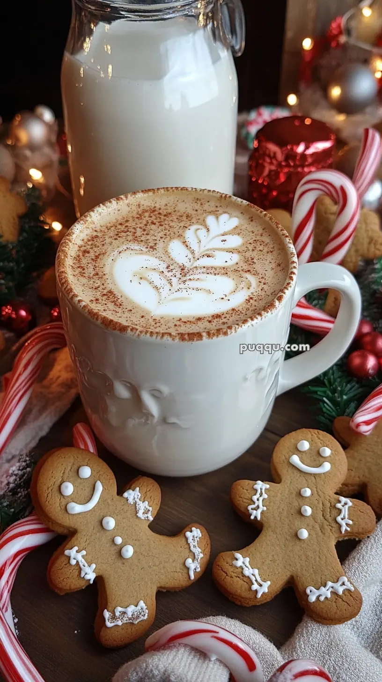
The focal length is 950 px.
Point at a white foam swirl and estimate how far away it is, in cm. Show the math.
Position in the image: (187, 272)
Opposite edges: (117, 285), (237, 261)
Size in the image = √((237 − 117)² + (285 − 261)²) = 122 px
Real size ≈ 5.2 cm
Distance = focal length × real size / size in the image = 950 × 5.2 / 122 = 40.5 cm
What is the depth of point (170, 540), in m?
0.404
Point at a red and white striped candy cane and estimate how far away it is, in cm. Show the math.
Position in the image: (335, 239)
Opposite edges: (310, 330), (329, 168)
Size in the image = √((329 − 310)² + (330 − 168)²) = 163 px
Real size ≈ 8.1 cm
Distance = focal length × real size / size in the image = 950 × 8.1 / 163 = 47.2 cm
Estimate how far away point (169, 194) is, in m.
0.443
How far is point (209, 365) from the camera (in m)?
0.377
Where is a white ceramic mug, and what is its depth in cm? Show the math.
Position in the image: (198, 375)
Opposite edges: (85, 408), (357, 322)
Size in the image = √((357 − 85)² + (408 − 322)²) = 285 px
Real size ≈ 11.9 cm
Distance = focal length × real size / size in the image = 950 × 11.9 / 285 = 39.7 cm
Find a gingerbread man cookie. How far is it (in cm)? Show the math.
Position in the image: (113, 541)
Opposite edges: (48, 453), (155, 612)
Size in the image = √((155 − 48)² + (612 − 453)²) = 192 px
Real size ≈ 8.0 cm
Distance = focal length × real size / size in the image = 950 × 8.0 / 192 = 39.6 cm
